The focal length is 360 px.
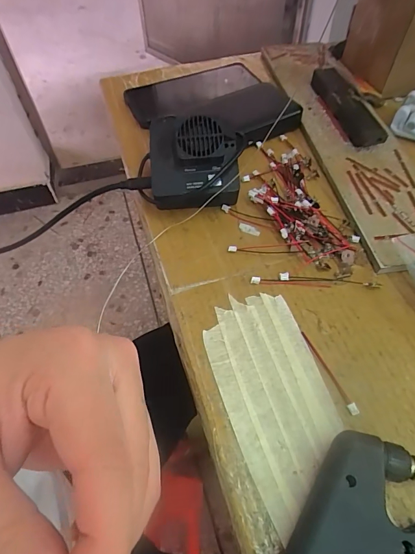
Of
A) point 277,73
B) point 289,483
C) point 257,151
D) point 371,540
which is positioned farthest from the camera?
point 277,73

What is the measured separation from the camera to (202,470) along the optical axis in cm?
89.7

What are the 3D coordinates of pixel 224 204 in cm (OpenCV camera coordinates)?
(1.5, -6.8, 33.8)

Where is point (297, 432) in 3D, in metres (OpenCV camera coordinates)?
(0.057, 0.098, 0.228)

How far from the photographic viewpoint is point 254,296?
0.941ft

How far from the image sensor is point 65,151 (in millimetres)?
1819

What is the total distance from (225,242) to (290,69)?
1.064 feet

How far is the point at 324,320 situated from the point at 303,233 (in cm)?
8.0

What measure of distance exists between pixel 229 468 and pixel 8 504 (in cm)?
13.9

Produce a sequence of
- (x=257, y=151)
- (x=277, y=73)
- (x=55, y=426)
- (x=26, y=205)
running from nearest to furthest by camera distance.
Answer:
1. (x=55, y=426)
2. (x=257, y=151)
3. (x=277, y=73)
4. (x=26, y=205)

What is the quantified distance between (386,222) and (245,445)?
22.4cm

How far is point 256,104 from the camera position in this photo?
1.332ft

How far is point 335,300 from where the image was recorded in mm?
283

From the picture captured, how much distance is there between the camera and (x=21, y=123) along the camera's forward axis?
1.248 meters

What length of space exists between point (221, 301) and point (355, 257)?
0.387 feet

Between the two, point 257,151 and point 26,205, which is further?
point 26,205

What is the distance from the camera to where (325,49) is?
525mm

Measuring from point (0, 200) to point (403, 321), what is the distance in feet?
4.822

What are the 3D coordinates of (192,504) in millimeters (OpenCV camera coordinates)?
(-33, 498, 791)

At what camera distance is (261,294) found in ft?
0.941

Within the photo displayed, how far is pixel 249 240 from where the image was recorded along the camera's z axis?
0.322 m

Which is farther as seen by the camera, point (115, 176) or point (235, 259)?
point (115, 176)
